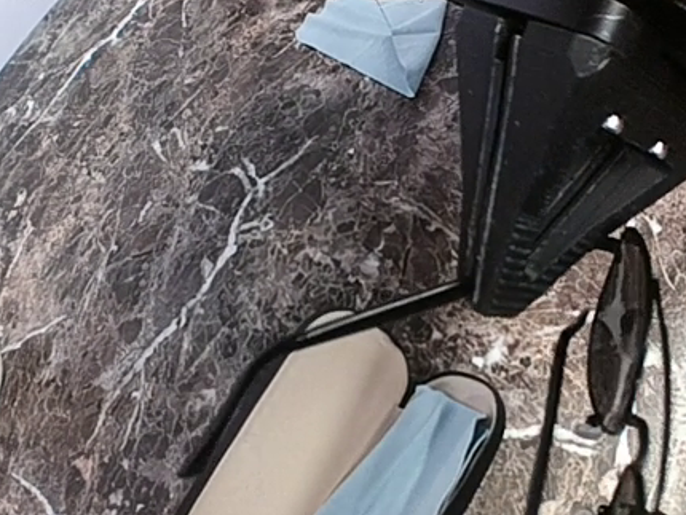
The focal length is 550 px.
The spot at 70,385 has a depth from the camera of twelve inches.
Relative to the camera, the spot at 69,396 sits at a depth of twelve inches.
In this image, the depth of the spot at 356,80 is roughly fourteen inches.
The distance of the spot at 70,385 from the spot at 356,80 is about ten inches.
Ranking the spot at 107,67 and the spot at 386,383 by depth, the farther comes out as the spot at 107,67.
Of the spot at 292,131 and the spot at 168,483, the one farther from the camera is the spot at 292,131.
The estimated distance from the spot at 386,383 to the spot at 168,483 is five inches.
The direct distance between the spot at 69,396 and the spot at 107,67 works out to eleven inches.
